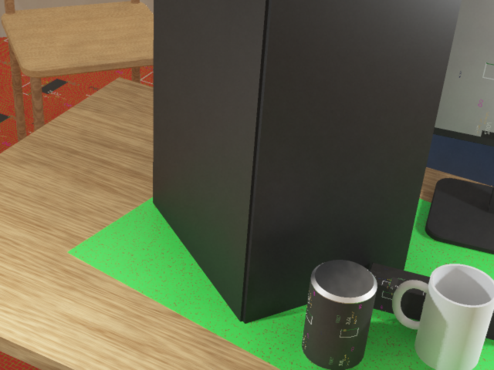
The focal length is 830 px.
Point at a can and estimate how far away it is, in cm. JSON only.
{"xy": [338, 314], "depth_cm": 90.4}
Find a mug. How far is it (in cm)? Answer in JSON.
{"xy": [448, 321], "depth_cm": 92.5}
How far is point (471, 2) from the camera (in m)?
1.075
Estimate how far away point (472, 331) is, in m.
0.929
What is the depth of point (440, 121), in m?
1.172
